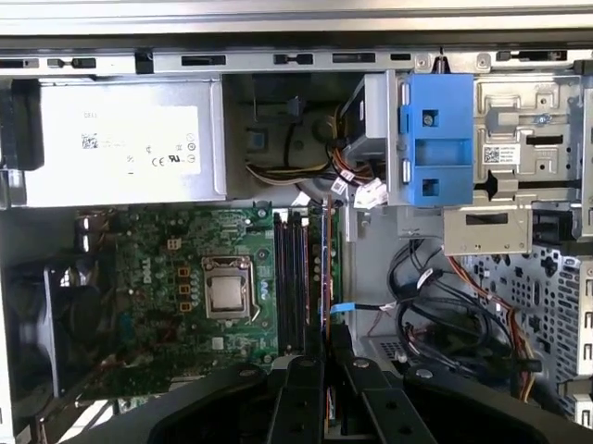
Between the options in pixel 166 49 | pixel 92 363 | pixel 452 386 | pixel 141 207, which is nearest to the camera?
pixel 452 386

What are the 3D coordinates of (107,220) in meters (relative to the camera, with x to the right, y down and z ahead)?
(-0.183, -0.005, 0.352)

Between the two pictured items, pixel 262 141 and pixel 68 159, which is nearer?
pixel 68 159

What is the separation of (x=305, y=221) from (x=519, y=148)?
0.20 metres

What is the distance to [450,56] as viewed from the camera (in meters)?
0.23

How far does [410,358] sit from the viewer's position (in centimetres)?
34.4

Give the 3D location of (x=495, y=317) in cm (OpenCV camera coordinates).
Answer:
(18.1, 8.4, 33.2)

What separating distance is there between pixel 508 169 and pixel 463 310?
0.21m

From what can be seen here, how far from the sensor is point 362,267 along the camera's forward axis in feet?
1.34

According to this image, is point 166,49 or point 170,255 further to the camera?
point 170,255

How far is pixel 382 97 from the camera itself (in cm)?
23.5

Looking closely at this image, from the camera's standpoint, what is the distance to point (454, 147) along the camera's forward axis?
0.23 metres

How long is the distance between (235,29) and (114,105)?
91mm

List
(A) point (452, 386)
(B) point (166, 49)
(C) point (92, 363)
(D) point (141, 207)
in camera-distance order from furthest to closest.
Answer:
(D) point (141, 207), (C) point (92, 363), (B) point (166, 49), (A) point (452, 386)

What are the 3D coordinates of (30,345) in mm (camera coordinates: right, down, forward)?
(-180, 81, 244)

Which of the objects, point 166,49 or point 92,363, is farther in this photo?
point 92,363

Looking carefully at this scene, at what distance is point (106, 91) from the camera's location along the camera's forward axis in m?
0.23

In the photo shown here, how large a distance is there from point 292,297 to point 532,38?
0.29 m

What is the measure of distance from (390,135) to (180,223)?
23.5cm

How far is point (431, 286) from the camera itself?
1.313ft

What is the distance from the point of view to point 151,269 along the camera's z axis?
1.260 feet

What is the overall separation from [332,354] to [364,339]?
0.29m

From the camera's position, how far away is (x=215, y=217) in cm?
38.2
